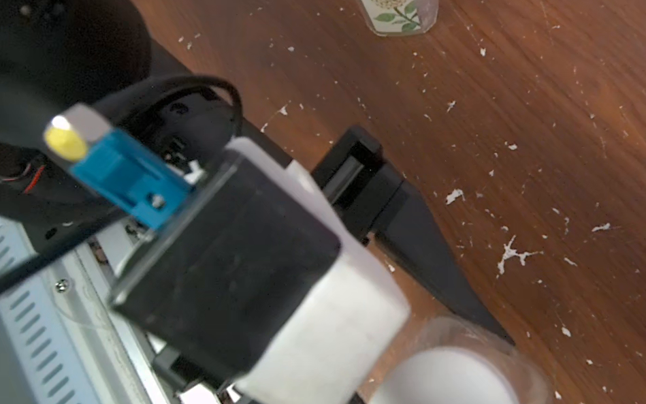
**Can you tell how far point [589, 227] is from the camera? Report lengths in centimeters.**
29 centimeters or so.

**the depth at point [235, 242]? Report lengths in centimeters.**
That's 9 centimeters.

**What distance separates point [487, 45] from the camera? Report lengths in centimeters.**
Roughly 35 centimeters from the viewpoint.

